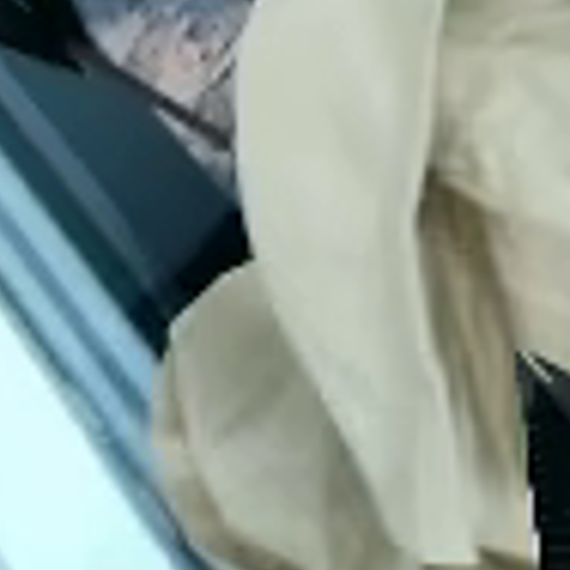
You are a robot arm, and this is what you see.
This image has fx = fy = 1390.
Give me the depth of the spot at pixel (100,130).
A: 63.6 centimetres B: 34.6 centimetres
A

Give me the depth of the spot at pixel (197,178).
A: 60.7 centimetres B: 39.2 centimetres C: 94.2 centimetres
A

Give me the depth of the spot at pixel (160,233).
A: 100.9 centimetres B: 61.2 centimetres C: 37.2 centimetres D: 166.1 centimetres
B

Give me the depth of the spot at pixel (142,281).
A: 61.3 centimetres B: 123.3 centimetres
A

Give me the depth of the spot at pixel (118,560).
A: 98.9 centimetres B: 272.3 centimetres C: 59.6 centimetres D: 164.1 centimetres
C

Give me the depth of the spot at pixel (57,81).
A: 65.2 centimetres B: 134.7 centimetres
A

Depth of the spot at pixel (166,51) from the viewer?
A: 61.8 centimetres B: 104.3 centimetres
A

